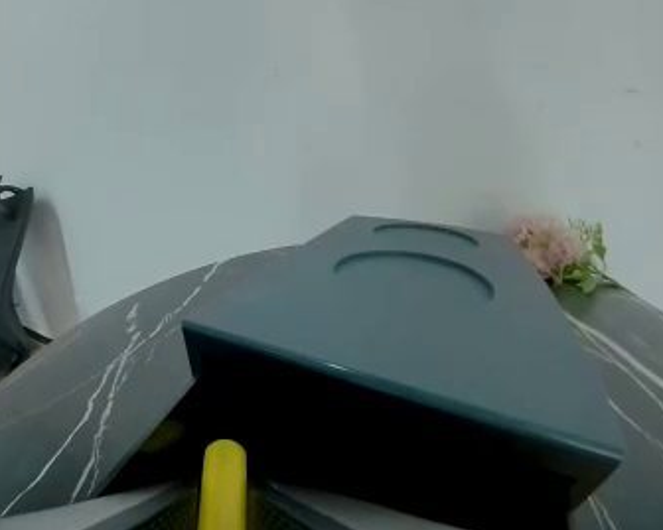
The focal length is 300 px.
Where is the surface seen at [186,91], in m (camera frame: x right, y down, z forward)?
(-0.250, -0.349, 0.516)

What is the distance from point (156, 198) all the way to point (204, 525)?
2.279ft

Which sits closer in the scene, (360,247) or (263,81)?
(360,247)

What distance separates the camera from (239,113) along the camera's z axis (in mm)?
514

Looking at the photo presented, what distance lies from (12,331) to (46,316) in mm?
423

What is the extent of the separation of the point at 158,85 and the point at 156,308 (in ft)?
1.731

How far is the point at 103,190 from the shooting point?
63.8 centimetres

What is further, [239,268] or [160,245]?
[160,245]

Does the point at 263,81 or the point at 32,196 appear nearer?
the point at 263,81

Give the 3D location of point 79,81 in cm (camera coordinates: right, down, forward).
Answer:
(-55.7, -50.1, 54.1)

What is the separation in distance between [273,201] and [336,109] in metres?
0.192

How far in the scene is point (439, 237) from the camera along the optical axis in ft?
0.762

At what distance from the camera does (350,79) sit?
461 millimetres

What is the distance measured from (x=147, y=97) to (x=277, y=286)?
2.103ft

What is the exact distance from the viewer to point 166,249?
65.9 centimetres

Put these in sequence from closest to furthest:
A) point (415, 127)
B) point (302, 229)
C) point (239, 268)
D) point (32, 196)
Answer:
point (239, 268) < point (415, 127) < point (302, 229) < point (32, 196)

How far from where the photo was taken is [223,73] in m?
0.492

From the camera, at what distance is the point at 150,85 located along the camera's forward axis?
523 mm

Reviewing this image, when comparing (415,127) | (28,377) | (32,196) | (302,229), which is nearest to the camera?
(28,377)

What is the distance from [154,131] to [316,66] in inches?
13.86

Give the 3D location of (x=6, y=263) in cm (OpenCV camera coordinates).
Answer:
(-98.1, -7.4, 59.3)

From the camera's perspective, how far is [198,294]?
280 millimetres

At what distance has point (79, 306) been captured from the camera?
83.4 cm
